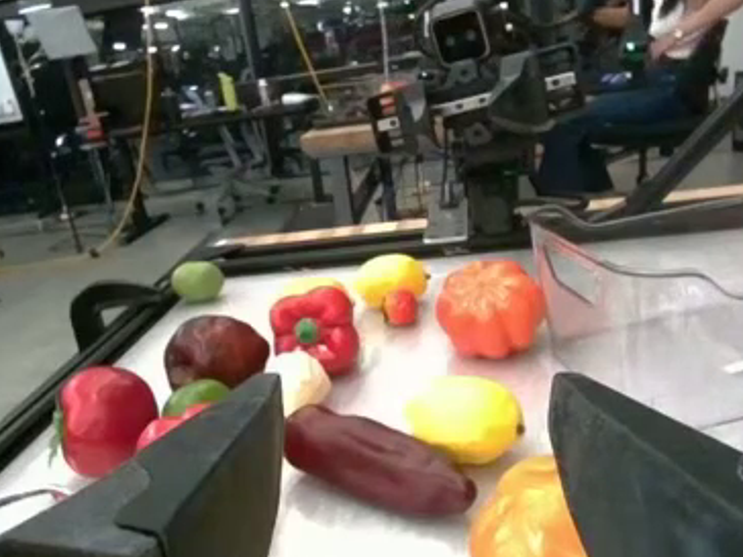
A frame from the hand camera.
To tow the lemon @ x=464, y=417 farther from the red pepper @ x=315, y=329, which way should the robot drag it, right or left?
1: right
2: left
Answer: 1
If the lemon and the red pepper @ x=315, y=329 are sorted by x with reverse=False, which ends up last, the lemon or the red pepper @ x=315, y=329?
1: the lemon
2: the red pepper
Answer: 1
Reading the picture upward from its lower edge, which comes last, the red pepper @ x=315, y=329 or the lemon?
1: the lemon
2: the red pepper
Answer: 2
